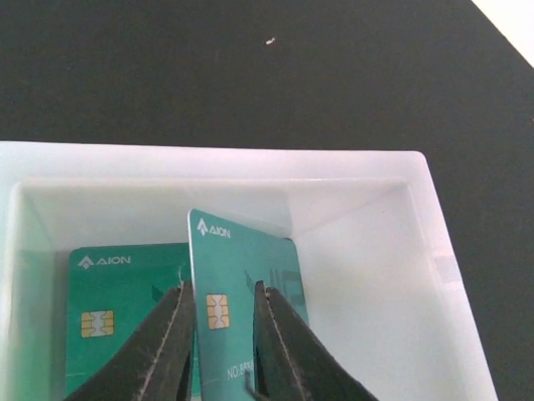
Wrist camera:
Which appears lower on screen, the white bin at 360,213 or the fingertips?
the fingertips
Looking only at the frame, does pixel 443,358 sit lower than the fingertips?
yes
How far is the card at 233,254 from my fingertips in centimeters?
about 2.2 cm
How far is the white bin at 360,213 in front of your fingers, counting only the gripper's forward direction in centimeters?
about 4.2 cm
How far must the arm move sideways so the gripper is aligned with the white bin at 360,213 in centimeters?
4.5 cm to the right
